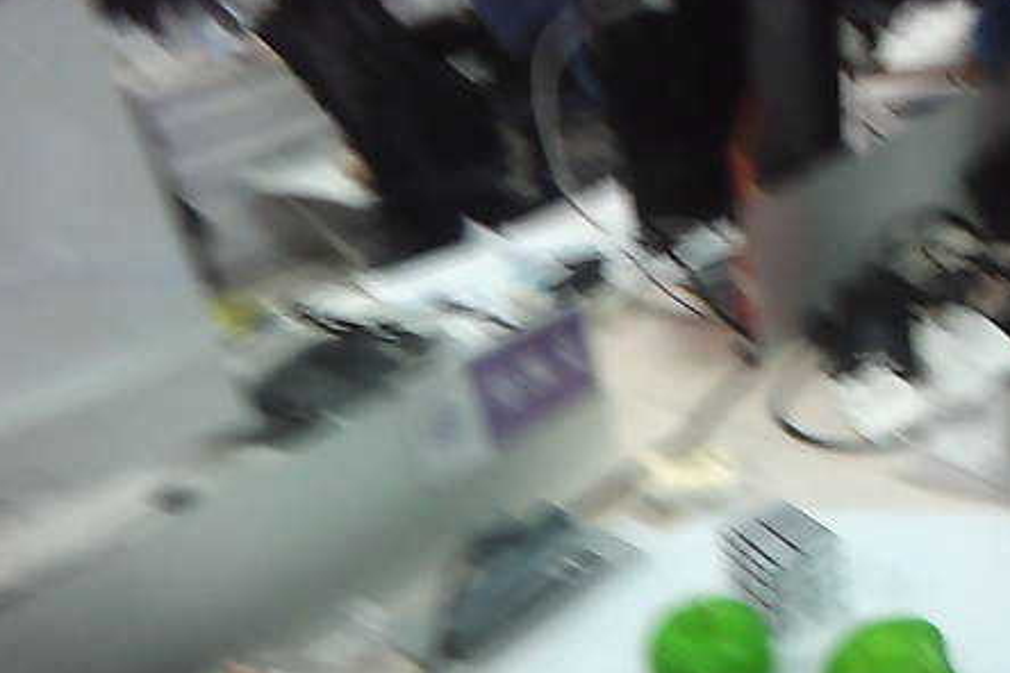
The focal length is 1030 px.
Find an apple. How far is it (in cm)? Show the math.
Location: (715, 644)
Edges: (653, 670), (772, 670)
Span in the image = 772 - 653 = 119 px
Real span ≈ 6.8 cm
Depth = focal length * real span / span in the image = 1030 * 6.8 / 119 = 58.9 cm
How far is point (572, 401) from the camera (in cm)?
83.7
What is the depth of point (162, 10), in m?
4.20
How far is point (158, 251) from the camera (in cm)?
72.3
